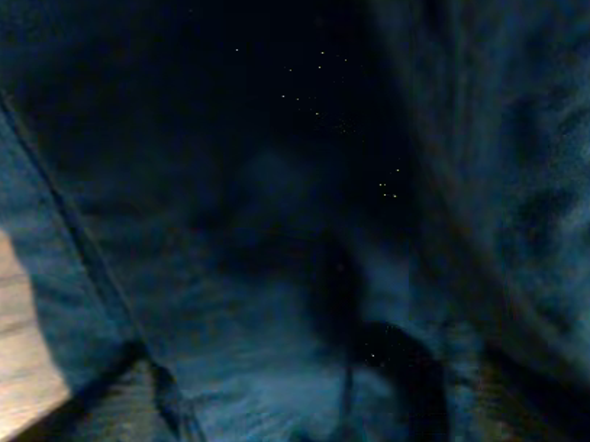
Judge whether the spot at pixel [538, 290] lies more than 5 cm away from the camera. yes
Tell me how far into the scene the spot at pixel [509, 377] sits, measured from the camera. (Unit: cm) 7.1 cm
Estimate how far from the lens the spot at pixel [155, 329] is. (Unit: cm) 9.2 cm
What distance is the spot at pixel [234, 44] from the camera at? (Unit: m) 0.081 m
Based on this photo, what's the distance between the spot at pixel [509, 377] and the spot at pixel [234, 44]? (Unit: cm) 7.0 cm
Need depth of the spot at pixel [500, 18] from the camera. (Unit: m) 0.095 m
